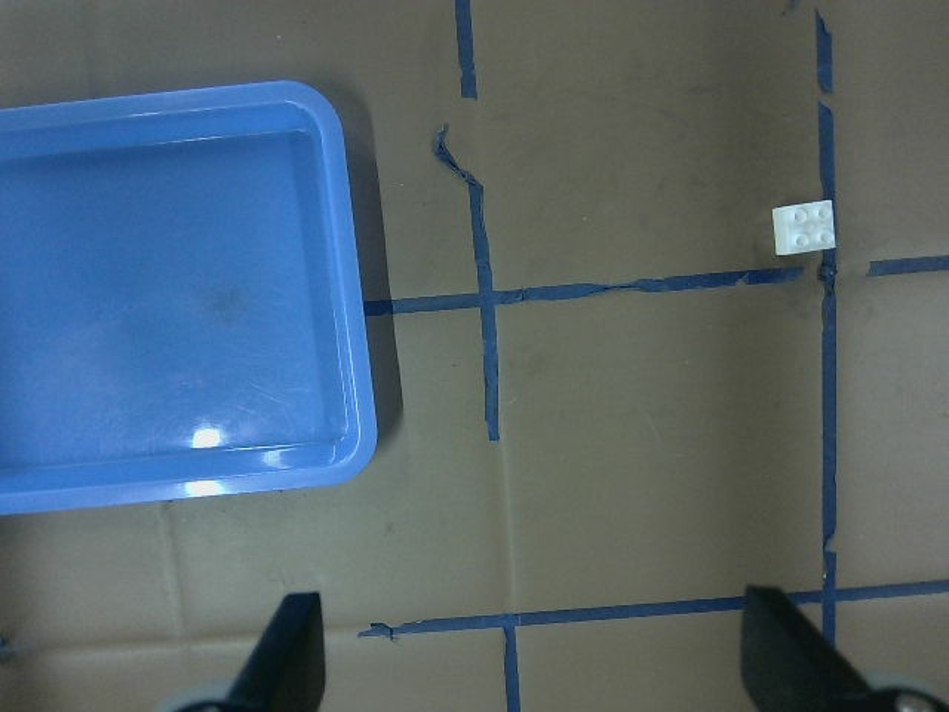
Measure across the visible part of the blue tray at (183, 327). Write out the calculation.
Real size ≈ 26.3 cm
Edges: (153, 95), (190, 495)
Size in the image = sqrt((190 - 153)^2 + (495 - 95)^2) = 402 px
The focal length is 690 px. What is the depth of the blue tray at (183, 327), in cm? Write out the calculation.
Depth = focal length * real size / size in the image = 690 * 26.3 / 402 = 45.1 cm
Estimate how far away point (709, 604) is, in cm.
51.3
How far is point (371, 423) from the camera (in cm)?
46.4
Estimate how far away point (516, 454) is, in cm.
49.6
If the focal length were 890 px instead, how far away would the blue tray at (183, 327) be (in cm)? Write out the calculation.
Depth = focal length * real size / size in the image = 890 * 26.3 / 402 = 58.2 cm
